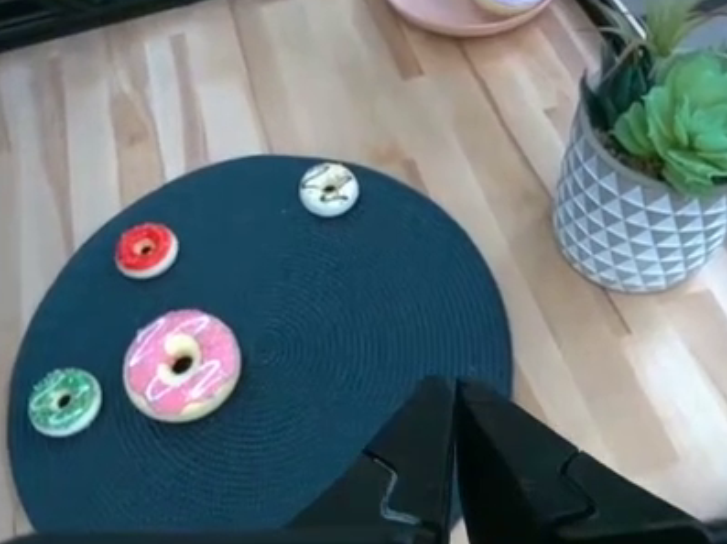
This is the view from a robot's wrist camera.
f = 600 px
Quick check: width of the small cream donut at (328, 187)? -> 5.0 cm
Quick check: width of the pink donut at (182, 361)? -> 8.0 cm
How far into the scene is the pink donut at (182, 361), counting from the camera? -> 43.9 cm
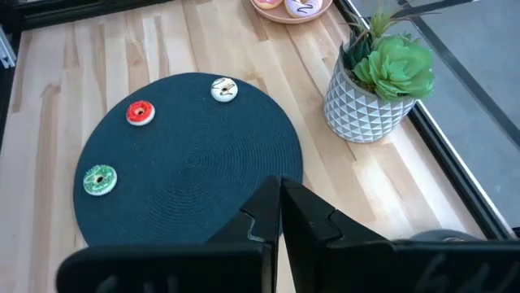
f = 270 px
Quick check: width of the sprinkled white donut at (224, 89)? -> 4.8 cm
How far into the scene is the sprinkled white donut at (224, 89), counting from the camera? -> 49.2 cm
